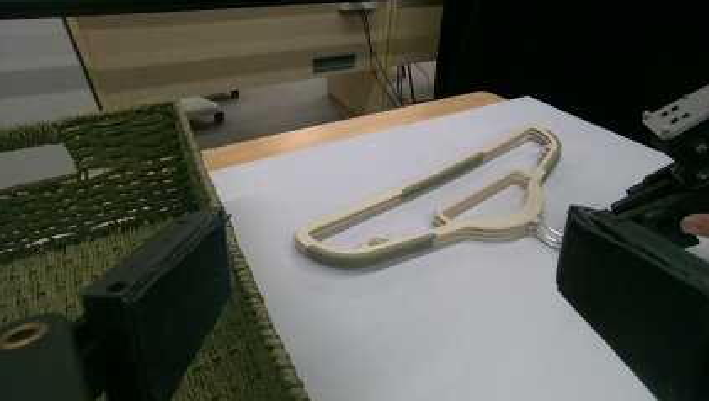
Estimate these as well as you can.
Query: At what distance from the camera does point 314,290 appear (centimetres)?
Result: The distance from the camera to point 314,290 is 31cm.
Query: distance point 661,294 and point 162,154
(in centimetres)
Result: The distance from point 661,294 to point 162,154 is 37cm.
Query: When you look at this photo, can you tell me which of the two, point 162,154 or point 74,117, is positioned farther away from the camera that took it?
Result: Between point 74,117 and point 162,154, the one that lies farther from the camera is point 162,154.
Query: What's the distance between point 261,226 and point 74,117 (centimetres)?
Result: Taking depth into account, point 261,226 and point 74,117 are 18cm apart.
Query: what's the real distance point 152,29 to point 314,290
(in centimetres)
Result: The distance separating point 152,29 and point 314,290 is roughly 128cm.
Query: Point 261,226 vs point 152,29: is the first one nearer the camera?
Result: Yes
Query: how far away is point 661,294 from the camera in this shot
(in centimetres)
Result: In camera coordinates, point 661,294 has a depth of 6cm.
